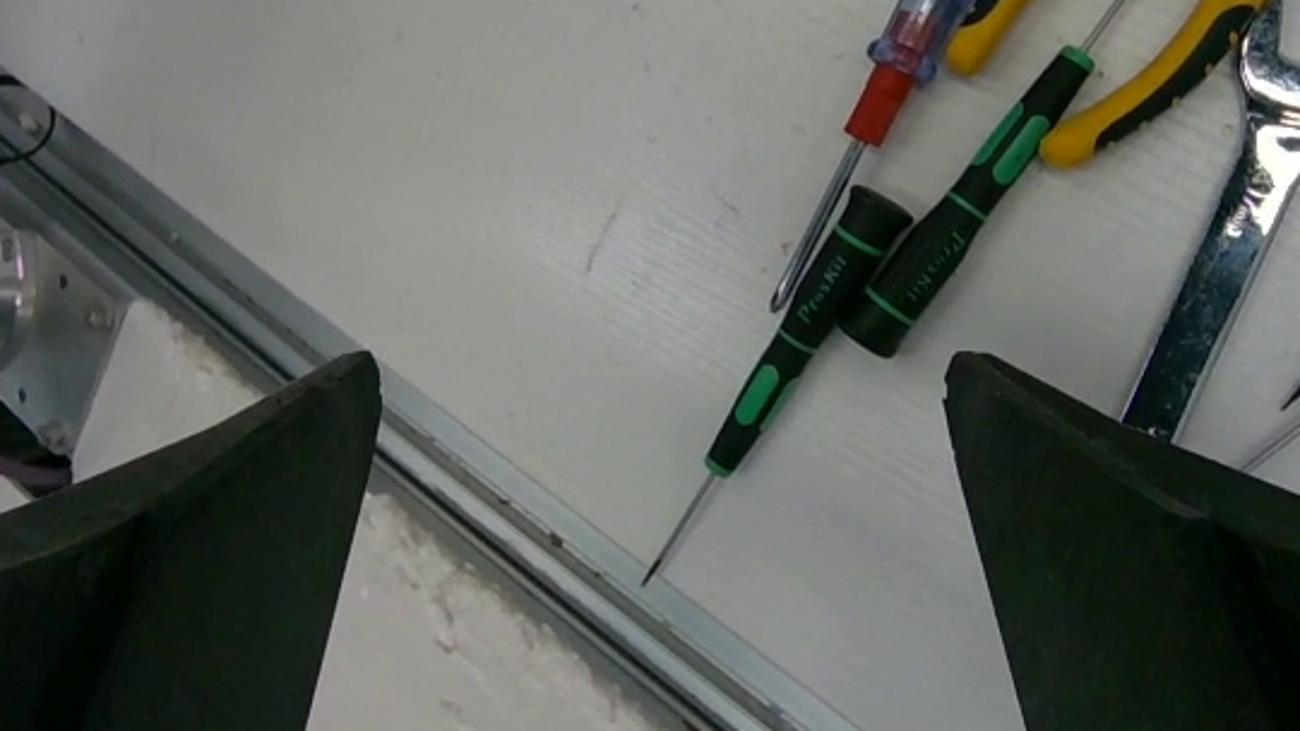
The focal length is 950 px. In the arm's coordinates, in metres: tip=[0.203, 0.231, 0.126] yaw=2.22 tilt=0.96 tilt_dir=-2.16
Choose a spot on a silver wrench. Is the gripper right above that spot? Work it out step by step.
Silver wrench: at (1260, 188)
Spot straight below the gripper: (856, 330)
Error right in the picture: about 0.100 m
Error up in the picture: about 0.036 m
Picture right, in the arm's axes = (cos(yaw), sin(yaw)) = (cos(2.22), sin(2.22)) = (-0.605, 0.797)
Picture up, in the arm's axes = (-sin(yaw), cos(yaw)) = (-0.797, -0.605)
Move = error right * picture right + error up * picture up = 0.100 * (-0.605, 0.797) + 0.036 * (-0.797, -0.605) = (-0.089, 0.058) m
New position = tip + move = (0.203, 0.231) + (-0.089, 0.058) = (0.114, 0.289) m
Length of the move = sqrt((-0.089)^2 + 0.058^2) = 0.106 m
Lined up (within 0.02 m)? 0.106 >= 0.02, so no
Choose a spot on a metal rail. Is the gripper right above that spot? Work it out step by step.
Metal rail: at (251, 345)
Spot straight below the gripper: (856, 330)
Error right in the picture: about -0.255 m
Error up in the picture: about -0.011 m
Picture right, in the arm's axes = (cos(yaw), sin(yaw)) = (cos(2.22), sin(2.22)) = (-0.605, 0.797)
Picture up, in the arm's axes = (-sin(yaw), cos(yaw)) = (-0.797, -0.605)
Move = error right * picture right + error up * picture up = -0.255 * (-0.605, 0.797) + (-0.011) * (-0.797, -0.605) = (0.163, -0.197) m
New position = tip + move = (0.203, 0.231) + (0.163, -0.197) = (0.366, 0.034) m
Length of the move = sqrt(0.163^2 + (-0.197)^2) = 0.256 m
Lined up (within 0.02 m)? 0.256 >= 0.02, so no
